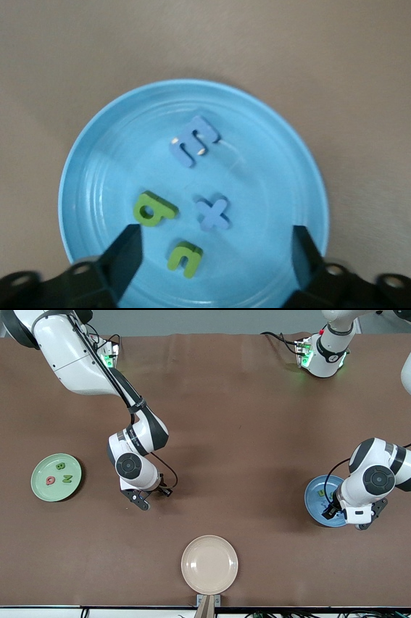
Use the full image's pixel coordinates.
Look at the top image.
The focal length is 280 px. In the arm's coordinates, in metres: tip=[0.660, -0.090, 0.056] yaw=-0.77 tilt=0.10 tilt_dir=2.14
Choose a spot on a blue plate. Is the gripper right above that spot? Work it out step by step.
Blue plate: at (94, 170)
Spot straight below the gripper: (228, 212)
Gap right in the image ≈ -0.104 m
Gap up in the image ≈ 0.034 m
Image right, in the arm's axes = (cos(yaw), sin(yaw)) = (cos(-0.77), sin(-0.77)) = (0.718, -0.696)
Image up, in the arm's axes = (-sin(yaw), cos(yaw)) = (0.696, 0.718)
Move = gap right × image right + gap up × image up = -0.104 × (0.718, -0.696) + 0.034 × (0.696, 0.718) = (-0.051, 0.097) m
Goal = tip + move = (0.660, -0.090) + (-0.051, 0.097) = (0.609, 0.007) m
Distance to move = √((-0.051)² + 0.097²) = 0.110 m
Lined up (within 0.02 m)? 0.110 ≥ 0.02, so no
